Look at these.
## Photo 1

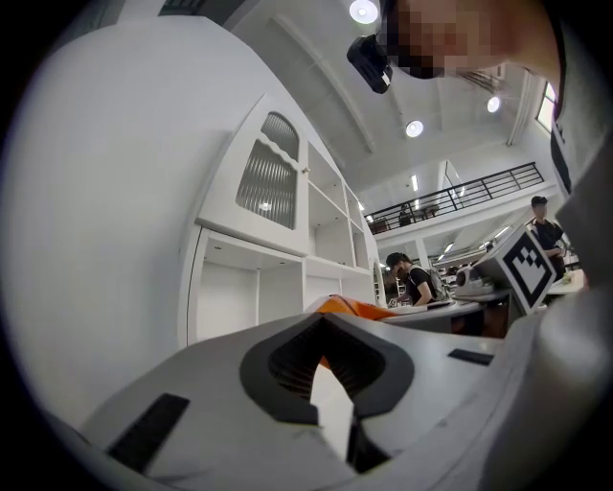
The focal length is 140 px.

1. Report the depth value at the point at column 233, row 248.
Its depth is about 11.7 inches.
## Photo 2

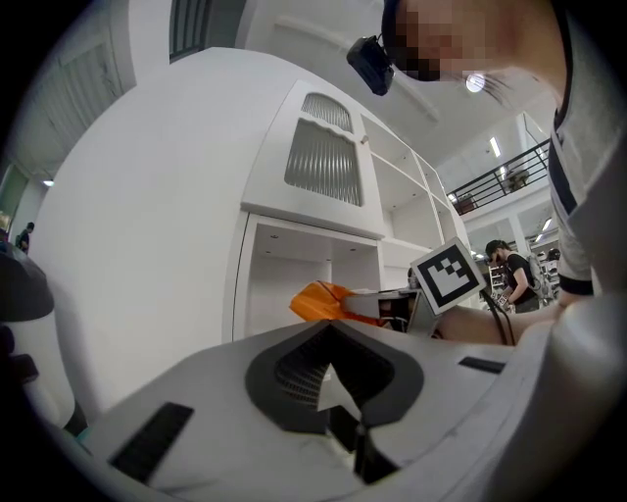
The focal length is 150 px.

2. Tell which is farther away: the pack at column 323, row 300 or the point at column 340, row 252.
I'd go with the point at column 340, row 252.
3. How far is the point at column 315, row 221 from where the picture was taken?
It's 10.3 inches away.
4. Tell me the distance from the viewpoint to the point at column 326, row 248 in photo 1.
The point at column 326, row 248 in photo 1 sits about 33.4 inches away.
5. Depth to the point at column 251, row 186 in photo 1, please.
About 12.2 inches.
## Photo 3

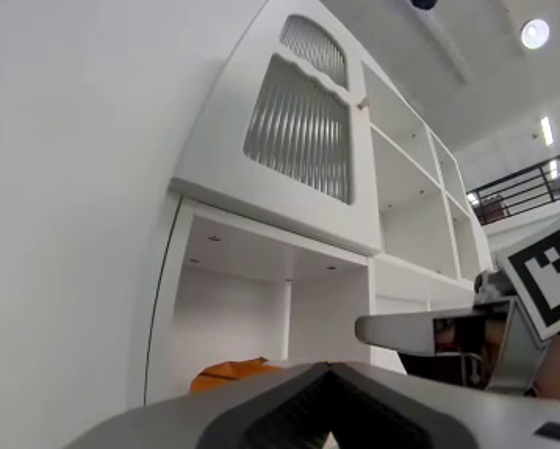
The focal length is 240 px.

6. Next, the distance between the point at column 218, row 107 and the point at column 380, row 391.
It comes to 11.5 inches.
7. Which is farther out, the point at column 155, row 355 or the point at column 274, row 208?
The point at column 274, row 208 is deeper.
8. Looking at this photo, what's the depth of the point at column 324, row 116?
The camera is 14.4 inches from the point at column 324, row 116.
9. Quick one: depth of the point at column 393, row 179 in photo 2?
It's about 21.8 inches away.
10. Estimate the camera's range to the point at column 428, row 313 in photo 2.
Around 5.5 inches.
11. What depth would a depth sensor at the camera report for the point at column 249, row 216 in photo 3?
Around 10.5 inches.
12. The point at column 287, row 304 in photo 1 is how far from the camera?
Looks like 15.8 inches.
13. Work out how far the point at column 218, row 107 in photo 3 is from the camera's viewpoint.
It's about 10.2 inches away.
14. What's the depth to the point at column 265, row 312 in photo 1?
17.7 inches or so.
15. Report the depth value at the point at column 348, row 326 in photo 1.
Roughly 3.3 inches.
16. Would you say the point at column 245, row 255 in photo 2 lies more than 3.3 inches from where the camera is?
Yes.
